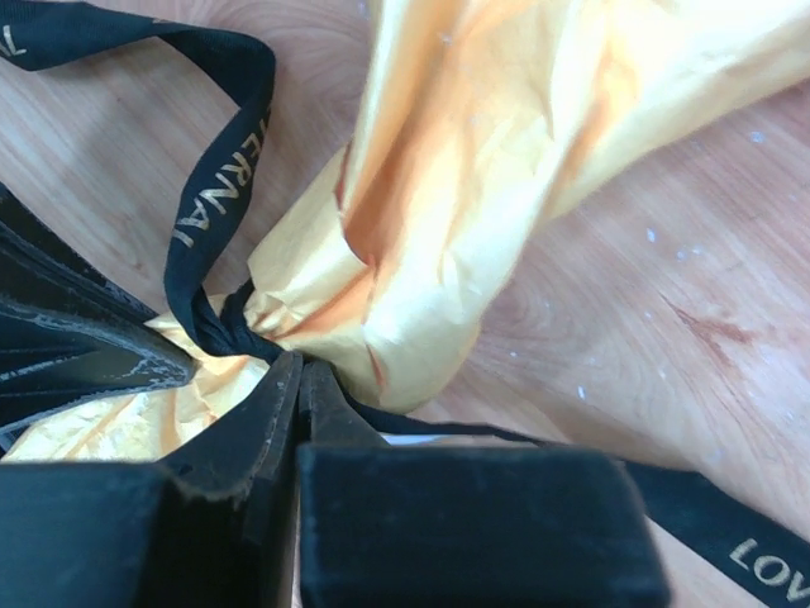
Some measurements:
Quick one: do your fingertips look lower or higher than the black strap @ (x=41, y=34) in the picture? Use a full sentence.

In the picture, the fingertips appear lower than the black strap @ (x=41, y=34).

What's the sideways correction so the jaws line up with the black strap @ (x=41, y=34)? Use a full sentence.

Taken left-right from the claw, the black strap @ (x=41, y=34) is located 9 centimetres left.

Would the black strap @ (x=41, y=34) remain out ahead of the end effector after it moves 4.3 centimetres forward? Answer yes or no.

Yes

